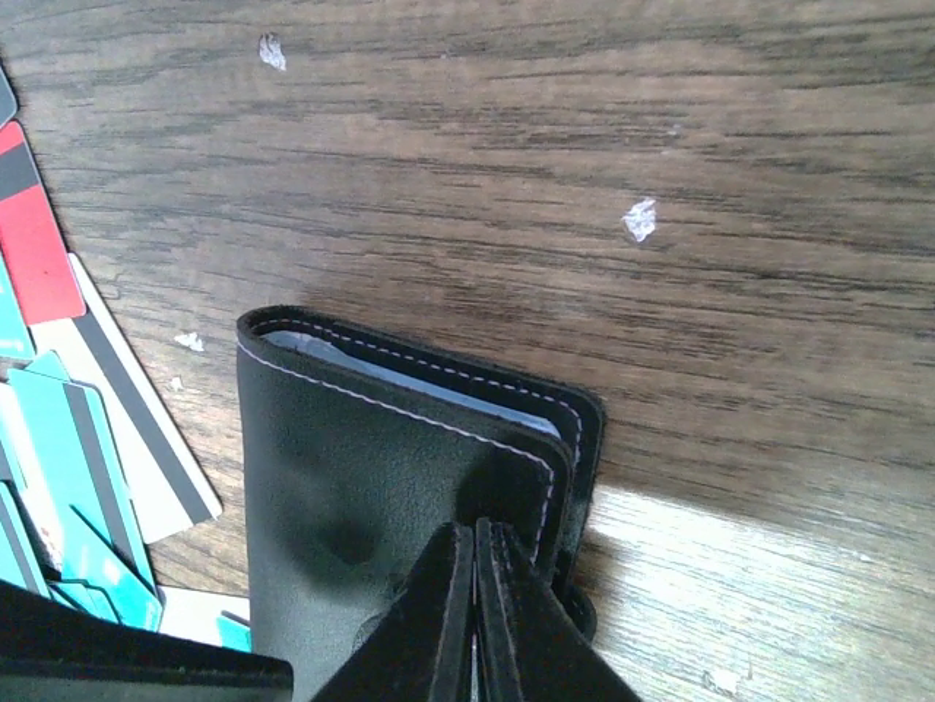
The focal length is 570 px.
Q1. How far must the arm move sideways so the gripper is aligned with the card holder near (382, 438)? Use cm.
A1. 1.6 left

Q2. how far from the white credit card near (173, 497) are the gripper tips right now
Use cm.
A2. 12.1

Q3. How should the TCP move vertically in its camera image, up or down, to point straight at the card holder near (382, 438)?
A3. up

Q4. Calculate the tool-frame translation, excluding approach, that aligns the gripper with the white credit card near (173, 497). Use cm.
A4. 9.2 left and 4.3 down

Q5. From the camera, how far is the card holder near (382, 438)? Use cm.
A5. 9.6

